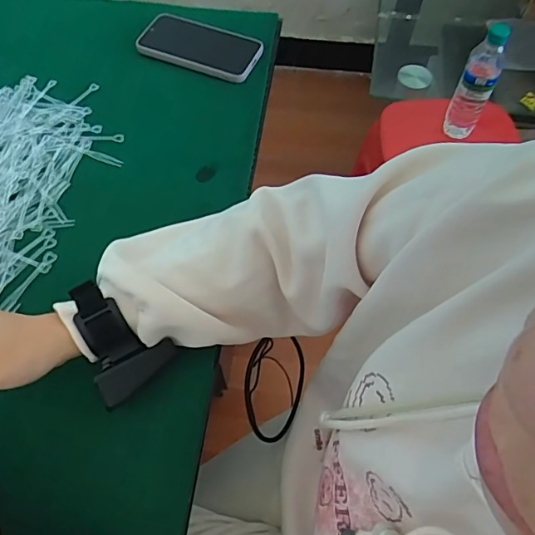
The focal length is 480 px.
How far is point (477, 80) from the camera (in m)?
0.853
